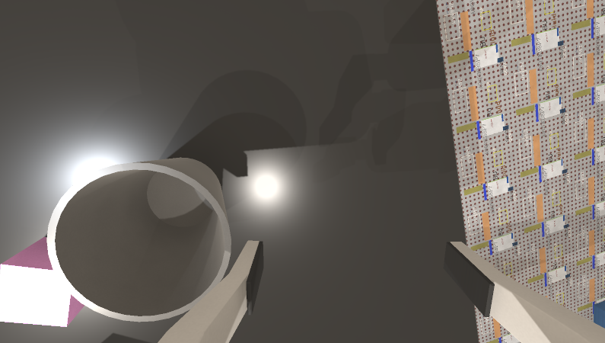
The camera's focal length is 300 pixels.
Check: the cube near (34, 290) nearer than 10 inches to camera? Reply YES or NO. YES.
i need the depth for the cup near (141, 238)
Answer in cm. Approx. 18.2 centimetres.
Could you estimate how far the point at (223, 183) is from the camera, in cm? Approx. 21.5 centimetres.
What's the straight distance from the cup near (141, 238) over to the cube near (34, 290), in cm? Approx. 6.5 centimetres.
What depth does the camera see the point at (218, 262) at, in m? Approx. 0.145 metres.
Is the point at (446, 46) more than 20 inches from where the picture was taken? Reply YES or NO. YES.
